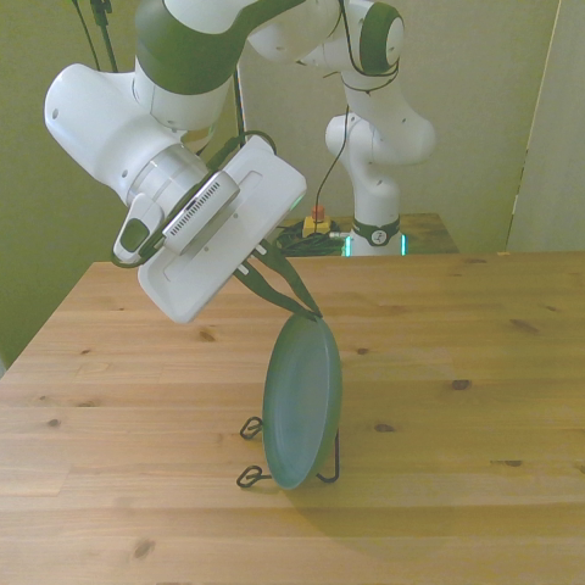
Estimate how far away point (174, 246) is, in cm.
47.8
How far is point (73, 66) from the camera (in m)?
0.460
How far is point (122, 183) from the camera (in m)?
0.458
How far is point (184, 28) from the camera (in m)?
0.414
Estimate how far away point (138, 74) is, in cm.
46.8
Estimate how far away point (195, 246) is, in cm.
48.2
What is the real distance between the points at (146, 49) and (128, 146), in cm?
8.7
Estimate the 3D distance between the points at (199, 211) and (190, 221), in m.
0.013
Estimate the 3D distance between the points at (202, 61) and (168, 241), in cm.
16.9
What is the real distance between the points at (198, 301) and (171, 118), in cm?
19.1
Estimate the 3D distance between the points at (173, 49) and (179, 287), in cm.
21.8
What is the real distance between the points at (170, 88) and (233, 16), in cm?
9.0
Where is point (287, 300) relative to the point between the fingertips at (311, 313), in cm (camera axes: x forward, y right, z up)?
-1.3, -2.6, 1.5
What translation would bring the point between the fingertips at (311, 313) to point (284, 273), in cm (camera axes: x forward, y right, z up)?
-1.4, -2.8, 4.2
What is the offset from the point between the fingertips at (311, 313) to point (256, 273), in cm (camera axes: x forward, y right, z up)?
-1.6, -5.7, 4.2
